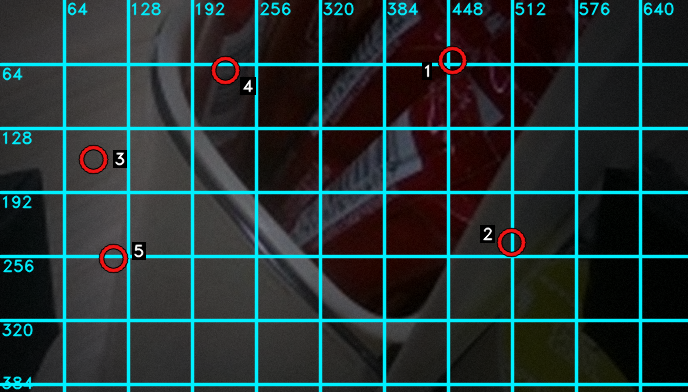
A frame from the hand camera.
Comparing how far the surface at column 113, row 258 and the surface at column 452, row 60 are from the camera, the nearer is the surface at column 452, row 60.
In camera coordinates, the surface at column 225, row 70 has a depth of 11cm.
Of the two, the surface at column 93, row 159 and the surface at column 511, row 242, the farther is the surface at column 93, row 159.
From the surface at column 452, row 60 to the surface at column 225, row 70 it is 4cm.
